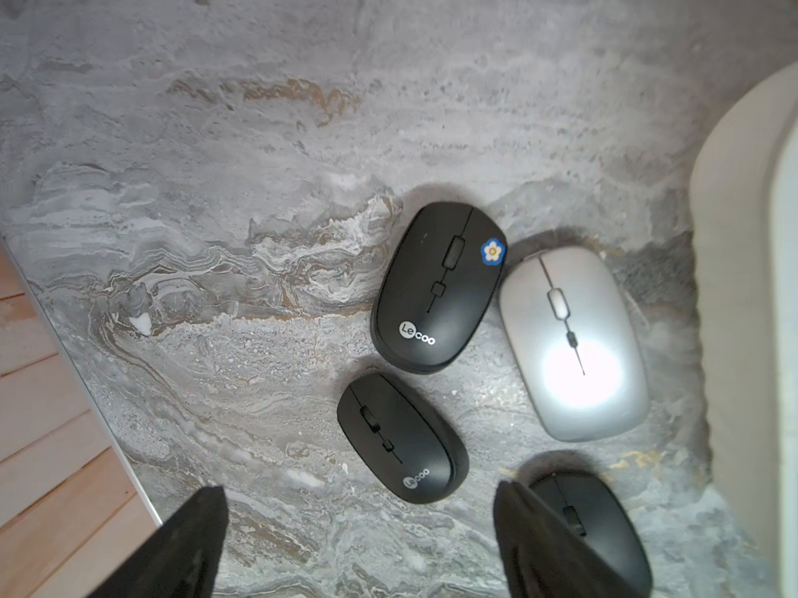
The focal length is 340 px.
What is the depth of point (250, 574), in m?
0.34
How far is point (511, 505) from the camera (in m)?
0.09
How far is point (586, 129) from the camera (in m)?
0.16
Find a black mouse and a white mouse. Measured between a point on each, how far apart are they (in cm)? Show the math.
Black mouse: at (446, 264), depth ≈ 17.8 cm
White mouse: at (569, 331), depth ≈ 17.4 cm
Difference in the image plane ≈ 7.1 cm
Depth difference = 17.8 - 17.4 = 0.4 cm
Distance = sqrt(difference in the image plane^2 + depth difference^2) = sqrt(7.1^2 + 0.4^2) = 7.1 cm
